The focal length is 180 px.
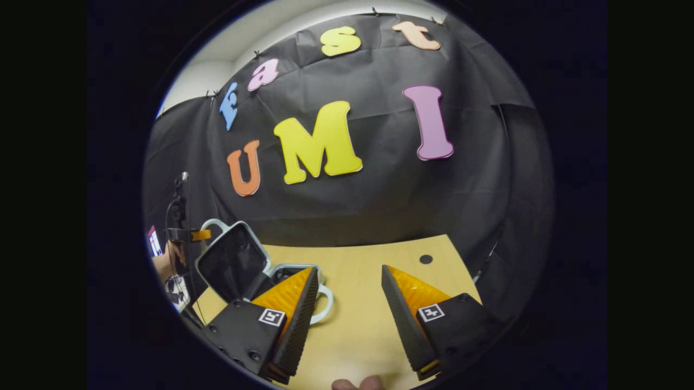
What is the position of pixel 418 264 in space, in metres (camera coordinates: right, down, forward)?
(0.285, 0.227, 0.605)

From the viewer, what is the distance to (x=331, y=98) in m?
0.621

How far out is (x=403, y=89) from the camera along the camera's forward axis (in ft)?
1.759

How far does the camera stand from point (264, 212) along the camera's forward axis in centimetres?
86.2

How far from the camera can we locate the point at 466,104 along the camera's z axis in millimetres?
506

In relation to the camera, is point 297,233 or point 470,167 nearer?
point 470,167

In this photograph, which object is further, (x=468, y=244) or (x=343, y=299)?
(x=468, y=244)

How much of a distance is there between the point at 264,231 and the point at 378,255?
0.612m

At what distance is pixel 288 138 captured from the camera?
720mm

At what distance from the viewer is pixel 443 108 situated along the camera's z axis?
524 millimetres

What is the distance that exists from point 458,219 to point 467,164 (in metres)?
0.281

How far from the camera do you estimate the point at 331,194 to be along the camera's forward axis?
0.752 m

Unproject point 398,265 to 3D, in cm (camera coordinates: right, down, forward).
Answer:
(21.1, 23.3, 62.9)

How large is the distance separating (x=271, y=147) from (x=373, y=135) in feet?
1.552

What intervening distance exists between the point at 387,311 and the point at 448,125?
2.607ft

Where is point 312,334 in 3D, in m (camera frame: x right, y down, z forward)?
(-0.090, 0.399, 0.386)

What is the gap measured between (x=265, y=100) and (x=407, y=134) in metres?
0.710

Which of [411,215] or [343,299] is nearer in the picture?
[343,299]

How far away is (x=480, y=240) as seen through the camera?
28.22 inches

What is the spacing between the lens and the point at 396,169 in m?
0.656

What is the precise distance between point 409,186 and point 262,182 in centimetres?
68.7
